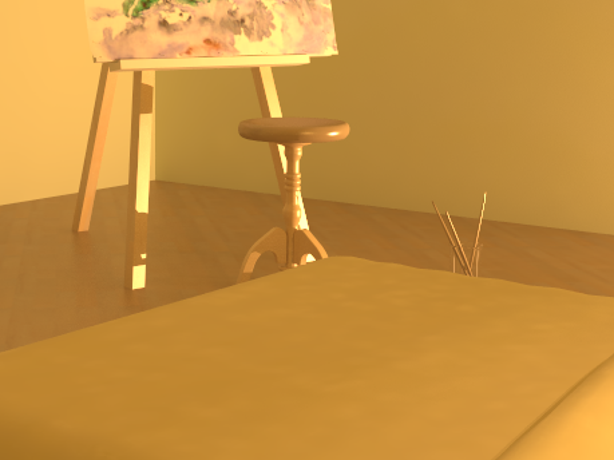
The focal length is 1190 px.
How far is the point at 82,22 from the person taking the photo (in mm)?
5698

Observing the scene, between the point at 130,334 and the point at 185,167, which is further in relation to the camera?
the point at 185,167

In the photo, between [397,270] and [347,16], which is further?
[347,16]

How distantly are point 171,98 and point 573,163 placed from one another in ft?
7.07

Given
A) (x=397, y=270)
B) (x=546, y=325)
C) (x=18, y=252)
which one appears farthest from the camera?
(x=18, y=252)

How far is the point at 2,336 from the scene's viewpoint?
323 centimetres

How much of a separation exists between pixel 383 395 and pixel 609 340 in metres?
0.44

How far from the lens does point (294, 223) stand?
378cm

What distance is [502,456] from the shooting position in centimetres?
118

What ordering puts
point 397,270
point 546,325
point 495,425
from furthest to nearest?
1. point 397,270
2. point 546,325
3. point 495,425

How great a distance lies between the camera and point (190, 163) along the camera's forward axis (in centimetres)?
615

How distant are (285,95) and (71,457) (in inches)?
180

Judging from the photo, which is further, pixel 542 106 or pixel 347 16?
pixel 347 16

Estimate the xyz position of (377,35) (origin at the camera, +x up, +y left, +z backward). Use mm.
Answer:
(884, -318, -5431)

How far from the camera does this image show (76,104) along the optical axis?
573 cm

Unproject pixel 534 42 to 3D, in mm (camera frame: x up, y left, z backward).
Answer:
(780, -933, -5035)

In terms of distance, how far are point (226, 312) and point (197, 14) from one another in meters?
2.27

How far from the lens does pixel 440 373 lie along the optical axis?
159 centimetres

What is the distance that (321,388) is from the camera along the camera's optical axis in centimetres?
151

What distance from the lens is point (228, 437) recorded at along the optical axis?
132 cm

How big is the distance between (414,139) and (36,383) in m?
4.05

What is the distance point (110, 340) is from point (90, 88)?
4266mm

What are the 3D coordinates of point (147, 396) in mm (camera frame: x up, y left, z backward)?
(-205, 196, -1457)
